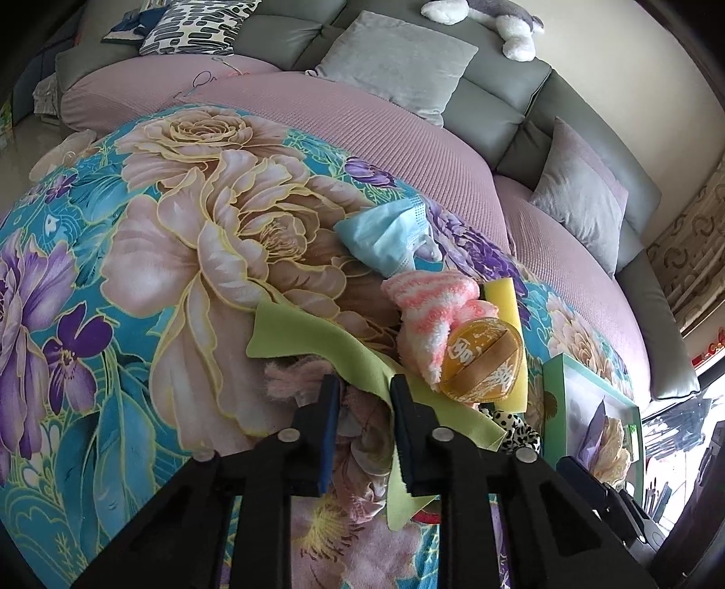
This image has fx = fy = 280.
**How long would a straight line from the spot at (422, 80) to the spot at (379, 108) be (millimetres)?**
About 215 millimetres

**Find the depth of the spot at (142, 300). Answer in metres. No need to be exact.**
About 0.14 metres

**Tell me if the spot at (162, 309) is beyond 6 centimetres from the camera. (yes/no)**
Yes

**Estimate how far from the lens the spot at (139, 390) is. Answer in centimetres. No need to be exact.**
About 12 centimetres

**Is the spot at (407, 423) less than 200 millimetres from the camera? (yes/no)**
Yes

